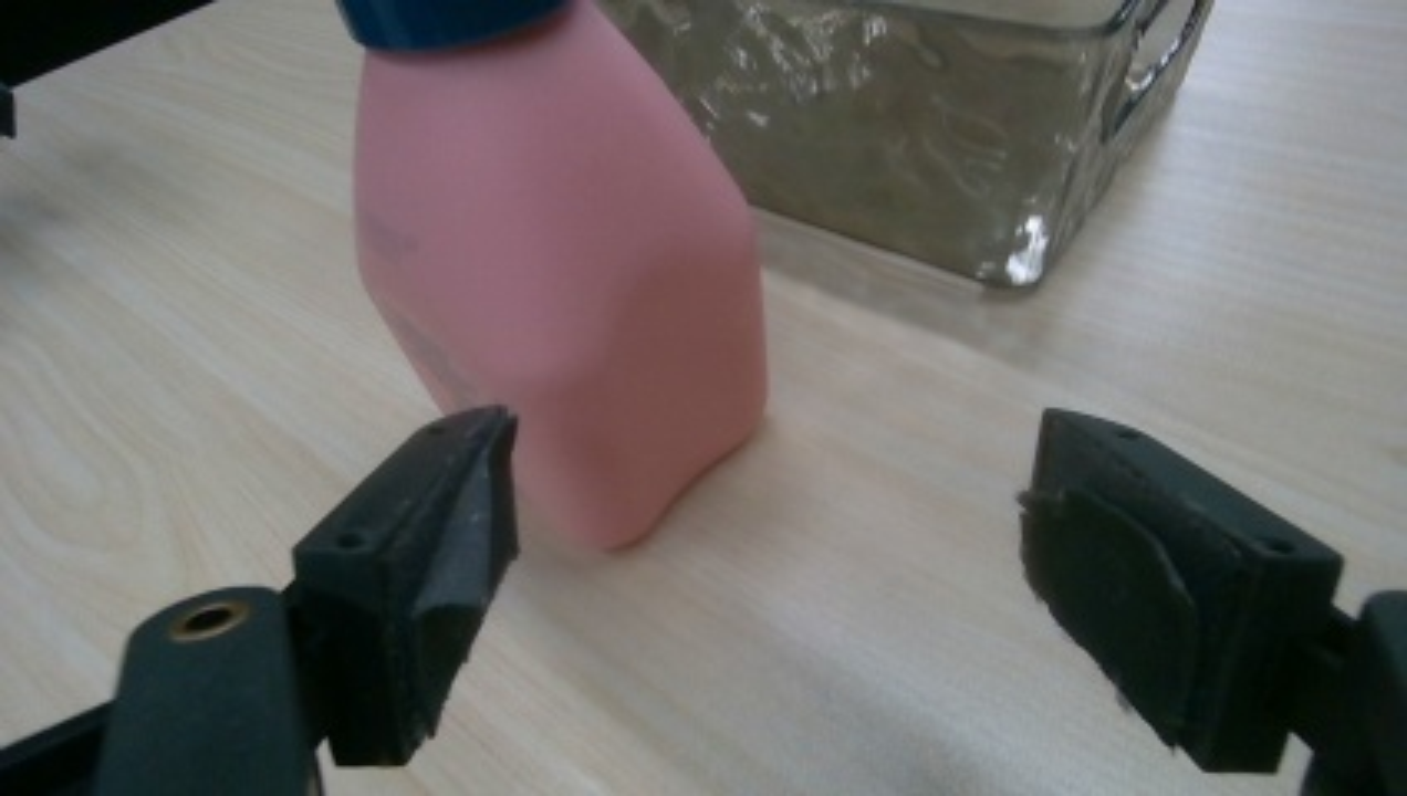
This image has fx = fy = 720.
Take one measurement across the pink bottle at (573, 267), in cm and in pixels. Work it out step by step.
Physical size: about 7.3 cm
Endpoints: (367, 280), (754, 256)
Size in the image = sqrt((754 - 367)^2 + (280 - 256)^2) = 388 px
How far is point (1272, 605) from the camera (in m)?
0.063
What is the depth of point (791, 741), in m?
0.142
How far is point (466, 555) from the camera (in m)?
0.080
